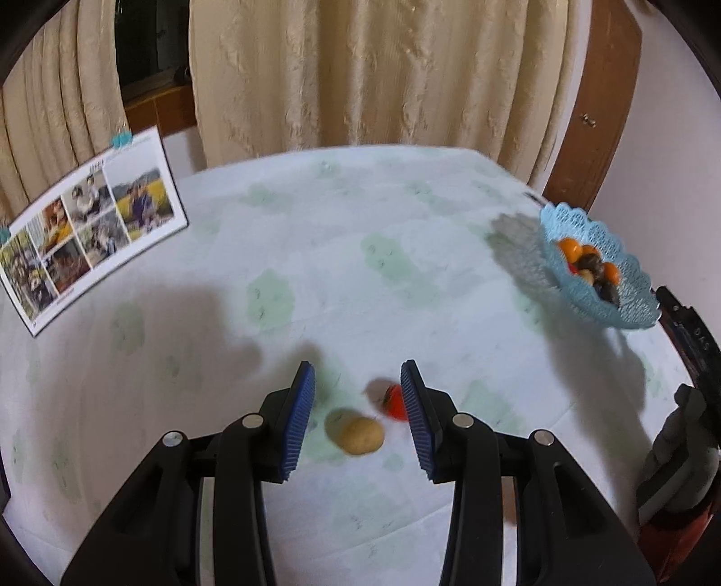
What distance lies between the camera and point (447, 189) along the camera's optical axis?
0.399 m

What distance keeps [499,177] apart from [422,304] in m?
0.400

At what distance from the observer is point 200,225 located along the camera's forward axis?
0.314m

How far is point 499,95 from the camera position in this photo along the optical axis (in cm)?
61.9

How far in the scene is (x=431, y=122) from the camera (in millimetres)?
686

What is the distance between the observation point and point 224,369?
0.197 metres

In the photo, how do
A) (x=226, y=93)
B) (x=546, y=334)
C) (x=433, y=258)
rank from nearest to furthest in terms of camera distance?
(x=546, y=334) → (x=433, y=258) → (x=226, y=93)

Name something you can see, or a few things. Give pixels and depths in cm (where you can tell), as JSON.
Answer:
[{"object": "photo calendar", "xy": [85, 216]}, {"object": "small tan fruit", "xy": [359, 435], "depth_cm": 15.4}, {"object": "red tomato", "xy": [394, 402], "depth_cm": 17.1}]

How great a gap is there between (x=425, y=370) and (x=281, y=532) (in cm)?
16.0

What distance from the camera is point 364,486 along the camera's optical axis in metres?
0.151

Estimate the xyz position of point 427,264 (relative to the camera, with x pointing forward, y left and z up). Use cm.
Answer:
(28.5, -7.5, 3.6)

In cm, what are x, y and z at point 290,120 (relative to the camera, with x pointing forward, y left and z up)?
(49.2, 14.2, 38.0)

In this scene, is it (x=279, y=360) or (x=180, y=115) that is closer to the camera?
(x=279, y=360)

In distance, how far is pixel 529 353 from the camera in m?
0.219

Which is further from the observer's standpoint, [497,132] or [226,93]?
[497,132]

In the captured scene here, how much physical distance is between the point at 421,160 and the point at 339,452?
1.618 feet

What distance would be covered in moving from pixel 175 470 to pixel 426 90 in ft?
2.803

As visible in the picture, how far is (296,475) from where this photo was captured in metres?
0.152
